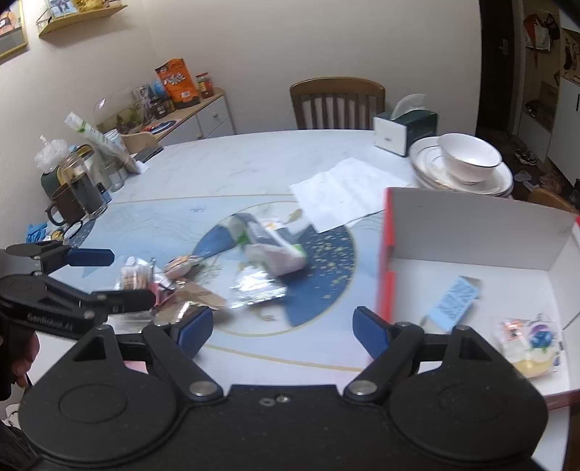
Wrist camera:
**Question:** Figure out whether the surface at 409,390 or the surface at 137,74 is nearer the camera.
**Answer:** the surface at 409,390

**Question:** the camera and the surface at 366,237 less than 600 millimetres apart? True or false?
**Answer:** true

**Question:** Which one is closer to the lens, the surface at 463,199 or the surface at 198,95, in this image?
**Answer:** the surface at 463,199

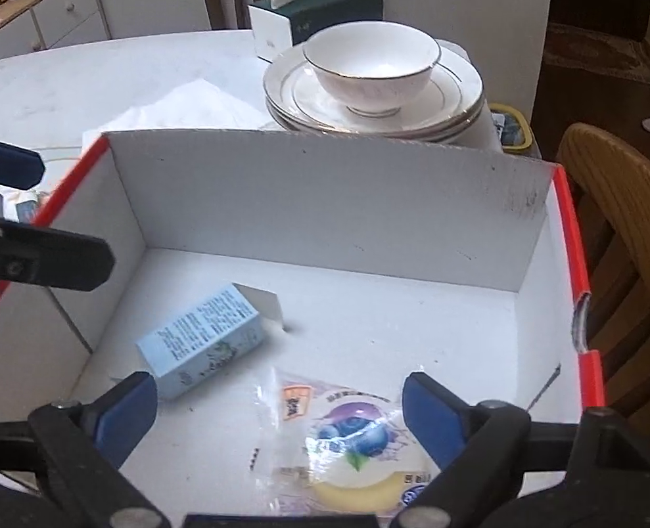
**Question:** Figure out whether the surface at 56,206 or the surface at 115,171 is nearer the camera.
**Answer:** the surface at 56,206

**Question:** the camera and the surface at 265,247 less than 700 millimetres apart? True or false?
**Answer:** true

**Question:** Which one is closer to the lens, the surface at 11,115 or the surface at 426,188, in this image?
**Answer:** the surface at 426,188

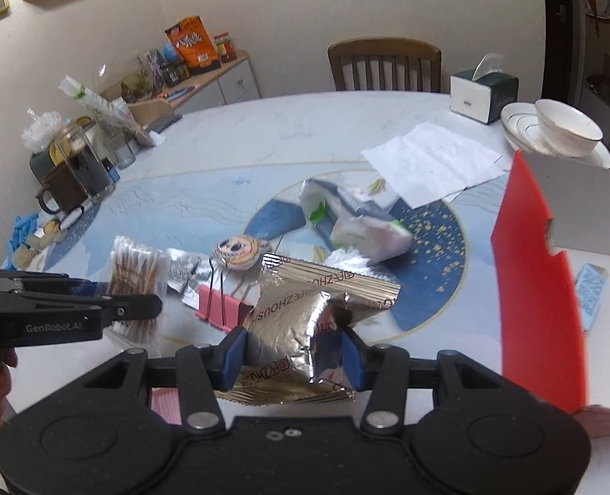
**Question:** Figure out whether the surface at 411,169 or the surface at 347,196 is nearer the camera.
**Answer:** the surface at 347,196

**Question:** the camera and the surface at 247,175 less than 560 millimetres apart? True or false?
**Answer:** true

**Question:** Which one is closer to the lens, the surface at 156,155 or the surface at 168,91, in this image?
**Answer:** the surface at 156,155

